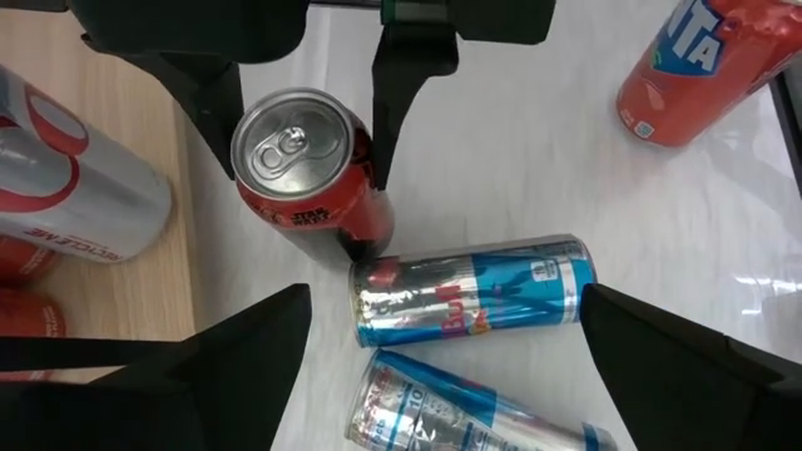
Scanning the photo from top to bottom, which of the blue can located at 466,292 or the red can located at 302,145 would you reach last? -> The blue can.
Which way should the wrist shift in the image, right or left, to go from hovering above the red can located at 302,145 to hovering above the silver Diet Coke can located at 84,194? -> Left.
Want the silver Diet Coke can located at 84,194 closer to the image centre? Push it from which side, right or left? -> Left.
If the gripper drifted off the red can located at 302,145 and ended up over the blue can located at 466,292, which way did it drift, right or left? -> Right.
